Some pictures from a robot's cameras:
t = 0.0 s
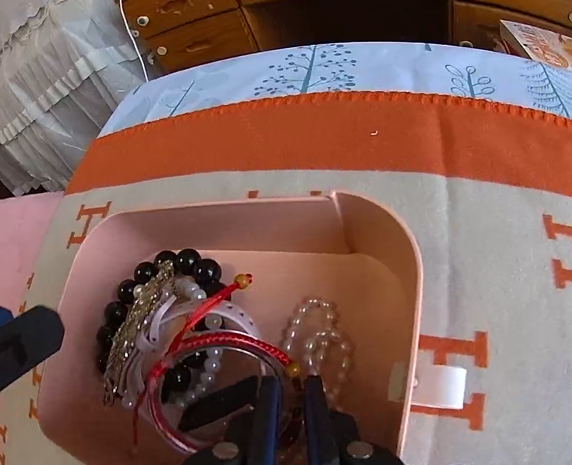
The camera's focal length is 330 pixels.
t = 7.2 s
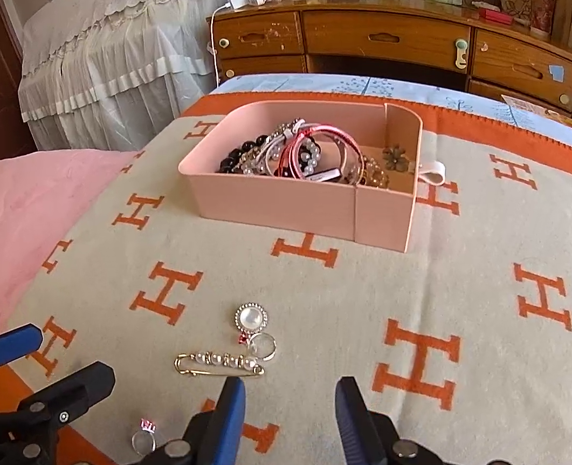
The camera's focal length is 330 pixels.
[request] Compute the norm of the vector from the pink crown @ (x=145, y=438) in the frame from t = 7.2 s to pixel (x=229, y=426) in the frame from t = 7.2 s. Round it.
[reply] 11 cm
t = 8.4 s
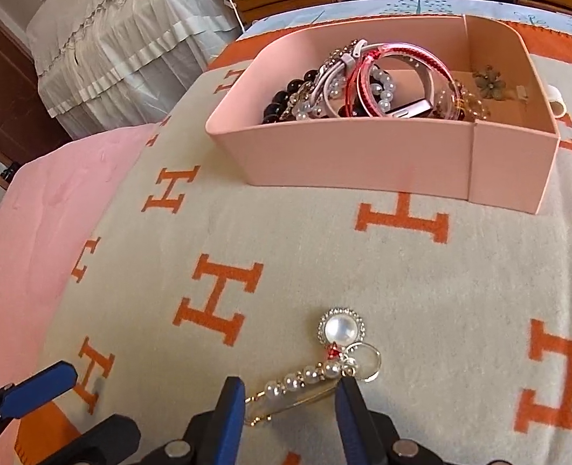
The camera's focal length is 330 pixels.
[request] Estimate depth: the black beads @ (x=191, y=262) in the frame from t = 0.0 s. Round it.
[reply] 17 cm
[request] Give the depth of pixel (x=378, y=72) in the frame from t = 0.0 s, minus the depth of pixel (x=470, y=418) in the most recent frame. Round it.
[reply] 14 cm
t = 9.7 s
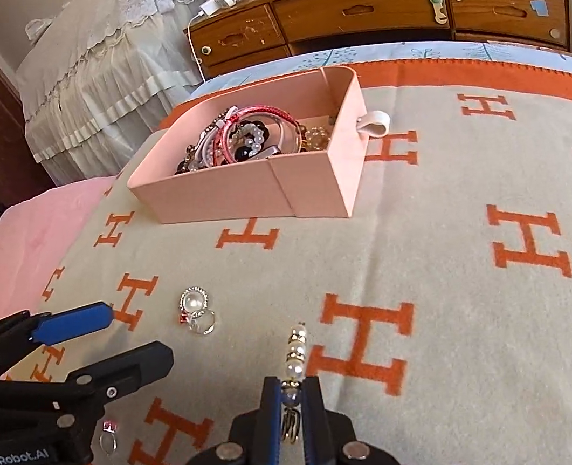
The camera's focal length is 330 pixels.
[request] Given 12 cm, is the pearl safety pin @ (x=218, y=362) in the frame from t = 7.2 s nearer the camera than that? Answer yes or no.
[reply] no
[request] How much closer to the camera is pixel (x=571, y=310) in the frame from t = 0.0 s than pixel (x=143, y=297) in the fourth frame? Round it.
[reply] 11 cm
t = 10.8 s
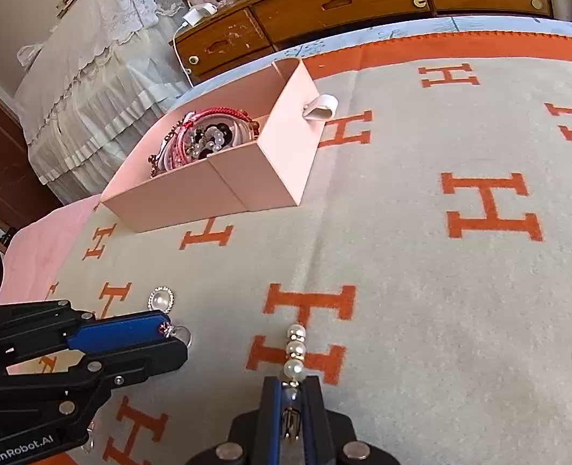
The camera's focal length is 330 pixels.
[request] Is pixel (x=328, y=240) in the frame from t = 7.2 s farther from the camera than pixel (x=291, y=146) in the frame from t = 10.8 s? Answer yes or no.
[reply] yes
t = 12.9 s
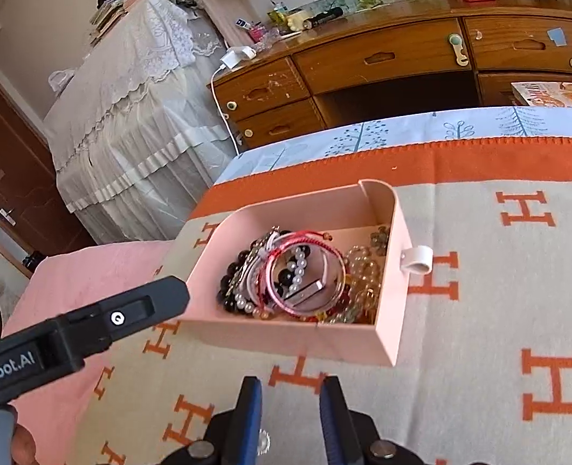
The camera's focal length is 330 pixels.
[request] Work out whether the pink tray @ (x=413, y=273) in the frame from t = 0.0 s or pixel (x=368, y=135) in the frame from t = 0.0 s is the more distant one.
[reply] pixel (x=368, y=135) in the frame from t = 0.0 s
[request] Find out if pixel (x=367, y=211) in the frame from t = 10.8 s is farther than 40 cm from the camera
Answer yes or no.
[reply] no
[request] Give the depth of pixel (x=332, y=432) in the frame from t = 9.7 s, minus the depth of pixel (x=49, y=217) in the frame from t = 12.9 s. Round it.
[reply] -254 cm
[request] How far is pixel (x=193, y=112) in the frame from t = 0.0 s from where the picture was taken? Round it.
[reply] 27 cm
